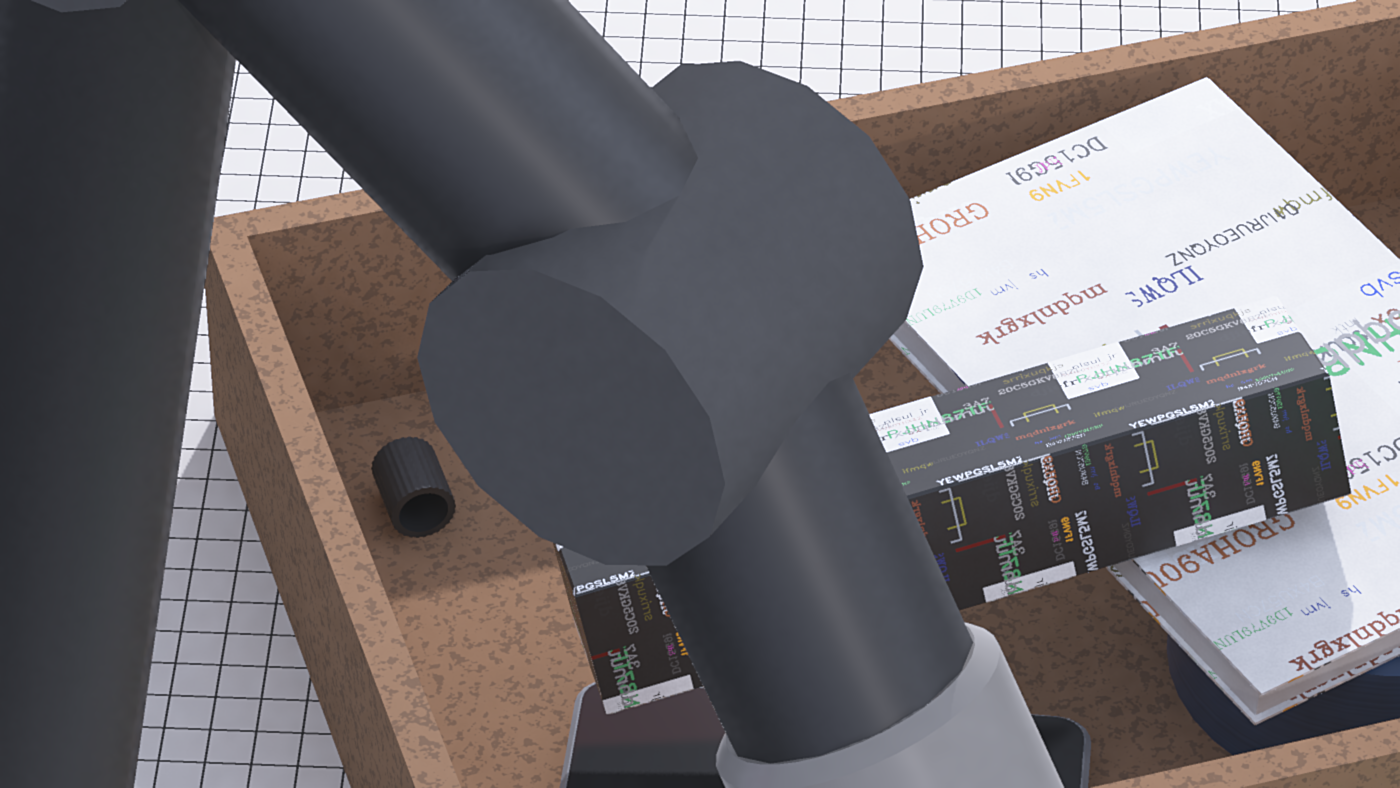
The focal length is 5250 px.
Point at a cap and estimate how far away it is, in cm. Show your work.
Position in the image: (413, 487)
Edges: (394, 440), (432, 534)
Size in pixels = √((432 − 394)² + (534 − 440)²) = 101 px
Physical size ≈ 2.9 cm
Depth = focal length × physical size / size in pixels = 5250 × 2.9 / 101 = 150.7 cm
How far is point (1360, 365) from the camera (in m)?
1.474
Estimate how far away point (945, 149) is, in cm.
156.6
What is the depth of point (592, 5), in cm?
171.3
